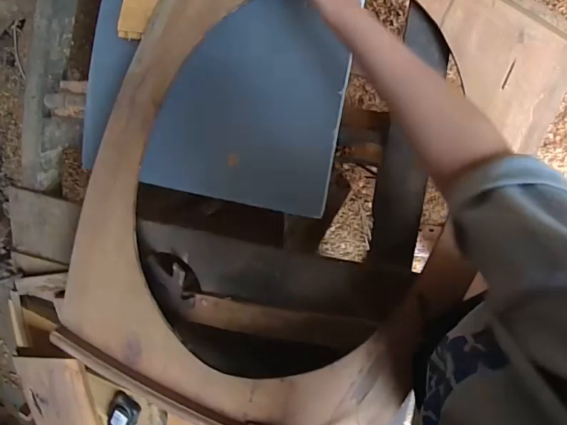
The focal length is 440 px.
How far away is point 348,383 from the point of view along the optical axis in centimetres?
55.5

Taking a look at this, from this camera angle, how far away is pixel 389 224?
57.4cm

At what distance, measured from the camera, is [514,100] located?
461 mm

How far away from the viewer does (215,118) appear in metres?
0.548

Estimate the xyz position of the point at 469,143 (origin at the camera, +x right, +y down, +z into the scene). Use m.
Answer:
(0.136, -0.052, 0.300)

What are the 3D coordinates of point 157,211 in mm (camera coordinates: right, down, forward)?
(-219, -2, 736)

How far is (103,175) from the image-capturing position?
553 millimetres

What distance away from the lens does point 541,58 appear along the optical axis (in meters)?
0.448

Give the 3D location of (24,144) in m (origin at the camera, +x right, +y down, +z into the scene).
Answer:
(-0.490, -0.121, 0.705)

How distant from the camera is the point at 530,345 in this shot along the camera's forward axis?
198 millimetres

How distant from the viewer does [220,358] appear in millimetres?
581

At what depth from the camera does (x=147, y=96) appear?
0.525 meters
